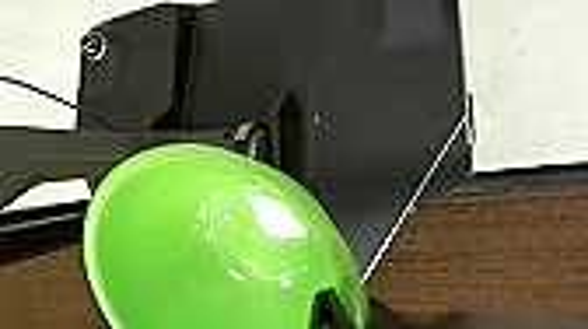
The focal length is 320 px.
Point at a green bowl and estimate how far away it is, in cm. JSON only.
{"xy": [218, 246], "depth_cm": 17.1}
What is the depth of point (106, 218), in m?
0.146
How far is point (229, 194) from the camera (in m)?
0.161
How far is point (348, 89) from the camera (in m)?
0.411
